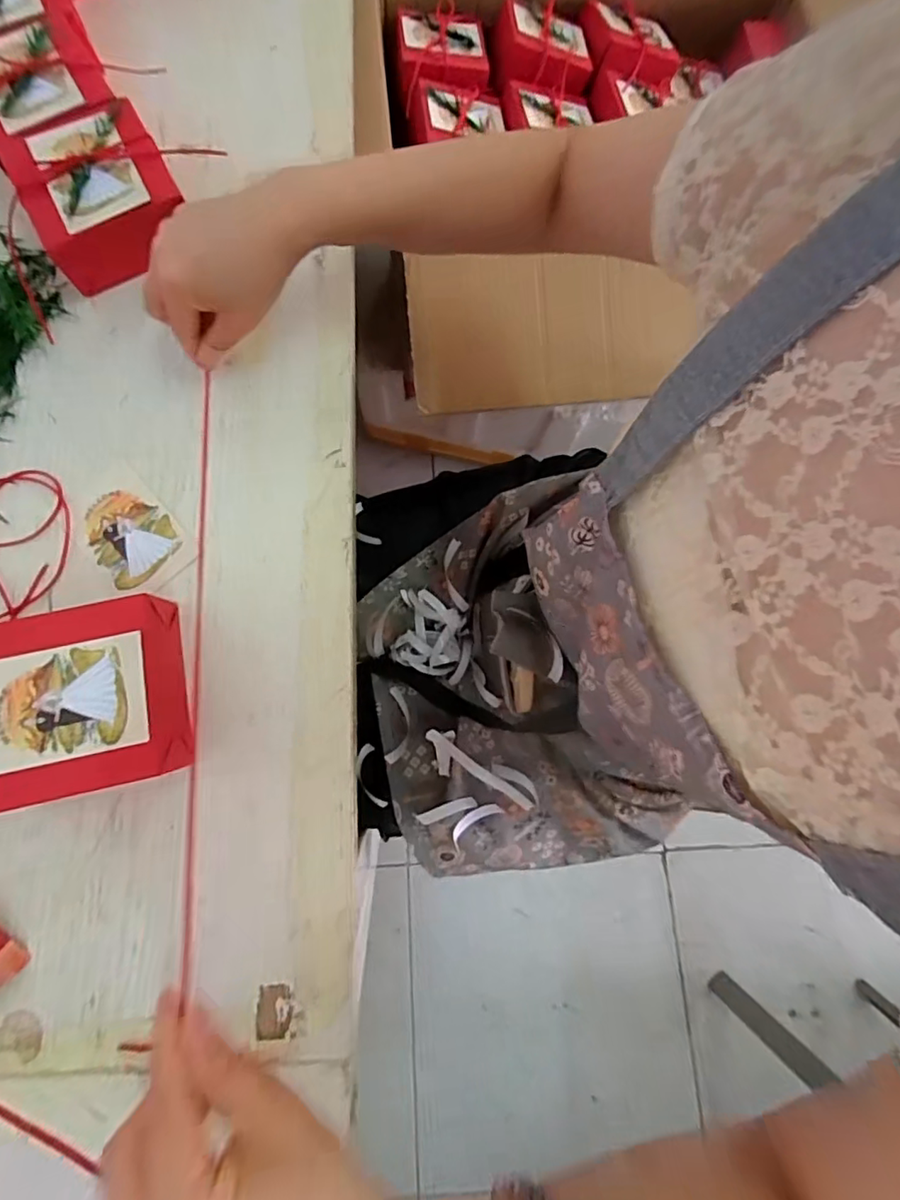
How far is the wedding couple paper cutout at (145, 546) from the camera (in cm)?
37.5
